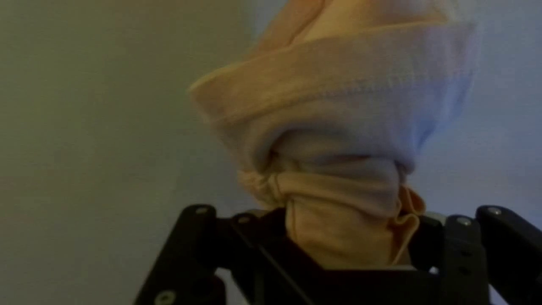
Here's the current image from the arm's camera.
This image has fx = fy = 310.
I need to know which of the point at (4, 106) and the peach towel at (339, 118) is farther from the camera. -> point at (4, 106)
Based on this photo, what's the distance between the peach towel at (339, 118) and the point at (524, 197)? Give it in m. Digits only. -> 0.191
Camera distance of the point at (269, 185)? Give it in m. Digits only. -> 0.133
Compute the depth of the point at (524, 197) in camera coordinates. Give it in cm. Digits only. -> 21.8
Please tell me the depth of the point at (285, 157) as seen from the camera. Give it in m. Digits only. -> 0.127
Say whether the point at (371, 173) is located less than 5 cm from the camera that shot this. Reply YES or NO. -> NO
